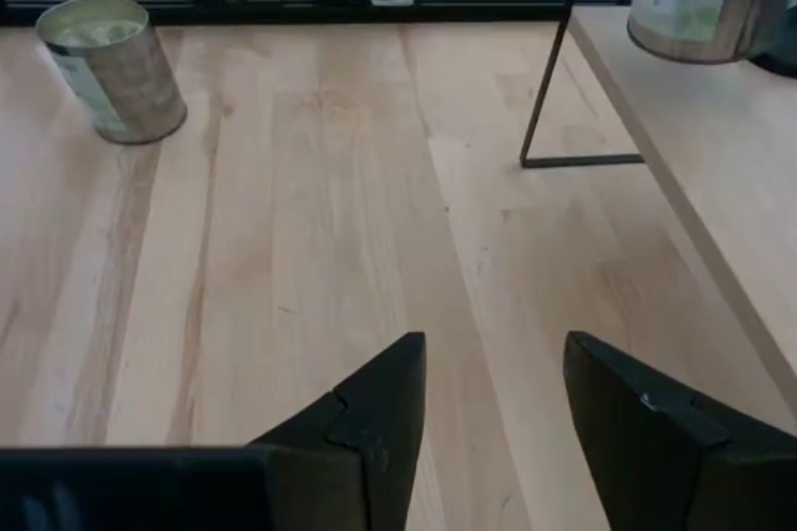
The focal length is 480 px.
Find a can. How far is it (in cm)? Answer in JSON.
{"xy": [98, 36], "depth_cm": 36.4}
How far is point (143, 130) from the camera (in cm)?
41.4
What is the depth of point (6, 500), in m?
0.037
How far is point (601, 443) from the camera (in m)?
0.086
